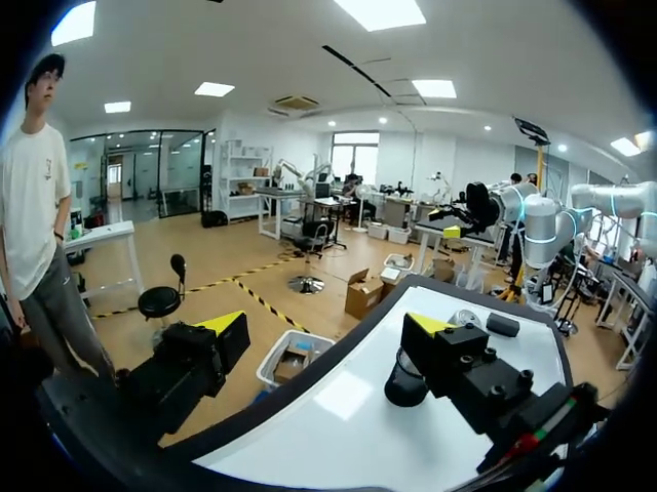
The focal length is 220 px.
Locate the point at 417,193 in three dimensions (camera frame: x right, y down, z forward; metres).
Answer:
(2.206, -1.148, 4.973)

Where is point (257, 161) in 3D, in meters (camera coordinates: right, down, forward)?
(-1.720, -1.901, 4.845)

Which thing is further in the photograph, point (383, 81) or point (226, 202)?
point (226, 202)

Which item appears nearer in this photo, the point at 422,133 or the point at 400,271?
the point at 400,271

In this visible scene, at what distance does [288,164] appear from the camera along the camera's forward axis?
327.9cm

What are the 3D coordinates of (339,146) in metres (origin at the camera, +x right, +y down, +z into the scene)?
(0.337, -2.809, 6.093)

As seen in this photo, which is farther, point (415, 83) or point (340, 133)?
point (340, 133)

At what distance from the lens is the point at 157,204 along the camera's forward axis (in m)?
4.448

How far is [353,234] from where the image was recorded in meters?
4.289

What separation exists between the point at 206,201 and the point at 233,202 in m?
1.310

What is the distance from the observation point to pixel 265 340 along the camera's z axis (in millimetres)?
1394

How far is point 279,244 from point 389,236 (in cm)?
199.7

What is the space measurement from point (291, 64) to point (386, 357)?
10.547 feet

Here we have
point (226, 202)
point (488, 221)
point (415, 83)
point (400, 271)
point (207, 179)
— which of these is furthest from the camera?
point (207, 179)

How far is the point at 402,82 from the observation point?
2.392m

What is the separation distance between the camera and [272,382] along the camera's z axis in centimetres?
81.5

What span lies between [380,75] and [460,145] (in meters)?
2.988

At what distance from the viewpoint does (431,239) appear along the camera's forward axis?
3.719 meters

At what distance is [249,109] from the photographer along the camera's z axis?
13.632 feet

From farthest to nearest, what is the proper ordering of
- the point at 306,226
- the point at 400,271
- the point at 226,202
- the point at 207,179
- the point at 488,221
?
1. the point at 207,179
2. the point at 226,202
3. the point at 400,271
4. the point at 306,226
5. the point at 488,221

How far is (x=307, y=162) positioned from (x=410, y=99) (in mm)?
3529

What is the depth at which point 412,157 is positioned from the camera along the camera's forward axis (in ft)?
16.156

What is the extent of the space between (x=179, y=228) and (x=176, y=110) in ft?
9.242
